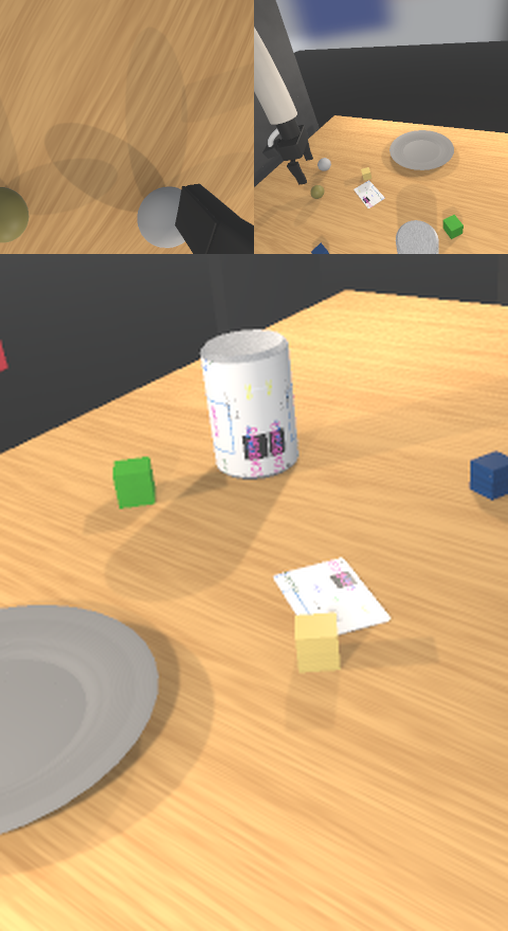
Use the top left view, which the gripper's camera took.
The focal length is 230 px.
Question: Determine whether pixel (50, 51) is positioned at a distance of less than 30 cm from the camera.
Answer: Yes

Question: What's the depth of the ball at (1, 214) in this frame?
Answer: Approximately 10.8 cm

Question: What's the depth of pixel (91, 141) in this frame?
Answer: Approximately 14.5 cm

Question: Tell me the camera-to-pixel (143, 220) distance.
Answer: Approximately 13.6 cm

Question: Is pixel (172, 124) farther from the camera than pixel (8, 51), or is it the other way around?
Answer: Pixel (172, 124)

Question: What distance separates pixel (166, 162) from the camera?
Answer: Approximately 16.1 cm

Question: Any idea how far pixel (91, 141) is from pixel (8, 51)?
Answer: Approximately 7.9 cm

